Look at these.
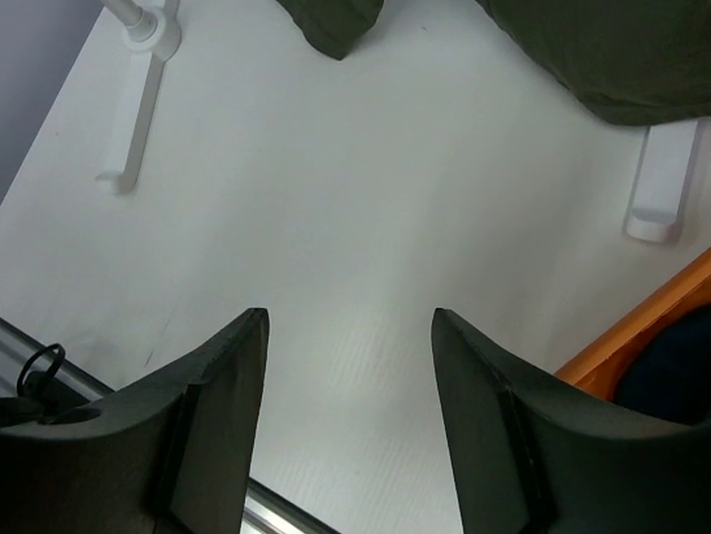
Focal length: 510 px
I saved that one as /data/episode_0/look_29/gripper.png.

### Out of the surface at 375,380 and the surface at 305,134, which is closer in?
the surface at 375,380

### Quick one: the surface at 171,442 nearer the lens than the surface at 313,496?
yes

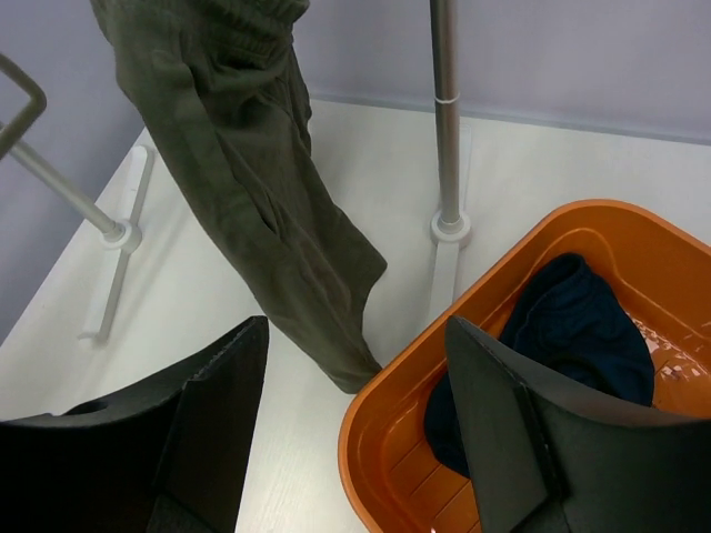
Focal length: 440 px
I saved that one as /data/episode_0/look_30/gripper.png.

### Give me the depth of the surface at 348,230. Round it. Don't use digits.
fifty-three centimetres

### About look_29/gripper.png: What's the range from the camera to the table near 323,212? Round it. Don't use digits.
forty-six centimetres

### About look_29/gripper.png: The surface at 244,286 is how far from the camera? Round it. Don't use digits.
forty-six centimetres

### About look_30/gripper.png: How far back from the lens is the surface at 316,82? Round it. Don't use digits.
eighty centimetres

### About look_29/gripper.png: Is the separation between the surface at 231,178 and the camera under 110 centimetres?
yes

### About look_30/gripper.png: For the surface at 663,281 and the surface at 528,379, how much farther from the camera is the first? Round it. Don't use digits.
thirty-six centimetres

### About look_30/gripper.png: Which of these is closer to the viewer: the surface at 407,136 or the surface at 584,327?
the surface at 584,327

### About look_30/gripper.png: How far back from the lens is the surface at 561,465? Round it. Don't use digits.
seven centimetres

